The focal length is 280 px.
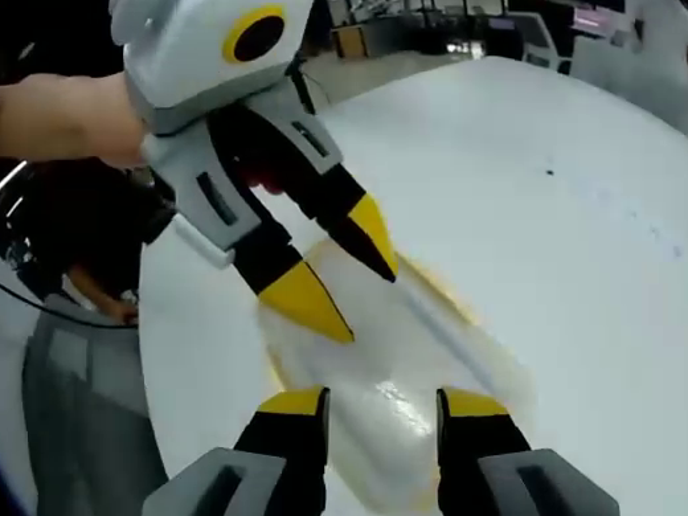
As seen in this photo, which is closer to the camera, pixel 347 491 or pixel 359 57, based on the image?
pixel 347 491

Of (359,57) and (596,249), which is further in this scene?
(359,57)

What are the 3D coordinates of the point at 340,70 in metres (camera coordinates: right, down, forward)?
(-0.141, -2.951, 3.724)

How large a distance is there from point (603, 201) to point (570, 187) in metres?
0.050

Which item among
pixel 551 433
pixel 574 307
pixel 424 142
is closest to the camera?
pixel 551 433

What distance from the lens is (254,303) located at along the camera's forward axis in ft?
0.955

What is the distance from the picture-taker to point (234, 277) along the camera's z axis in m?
0.328

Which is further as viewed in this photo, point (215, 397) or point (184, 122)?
point (215, 397)

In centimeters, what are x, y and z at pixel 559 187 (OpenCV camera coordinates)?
(26.1, -9.1, 26.4)

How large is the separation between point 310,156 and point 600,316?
0.260m

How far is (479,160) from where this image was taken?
0.331 meters

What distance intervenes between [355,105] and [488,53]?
4.026 metres

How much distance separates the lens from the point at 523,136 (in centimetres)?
34.5

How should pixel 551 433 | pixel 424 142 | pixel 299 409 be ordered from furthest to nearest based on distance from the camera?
pixel 424 142, pixel 551 433, pixel 299 409

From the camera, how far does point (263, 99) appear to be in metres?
0.126

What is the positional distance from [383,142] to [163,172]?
1.265 ft

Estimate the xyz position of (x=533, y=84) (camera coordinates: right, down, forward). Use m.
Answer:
(0.457, -0.449, 0.483)

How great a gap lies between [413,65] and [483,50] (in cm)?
116.4

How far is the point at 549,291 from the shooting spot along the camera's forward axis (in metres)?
0.197

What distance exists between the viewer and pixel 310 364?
0.752 feet

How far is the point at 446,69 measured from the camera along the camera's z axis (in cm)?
64.2

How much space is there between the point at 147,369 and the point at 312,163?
1.128ft

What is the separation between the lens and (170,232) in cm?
47.3
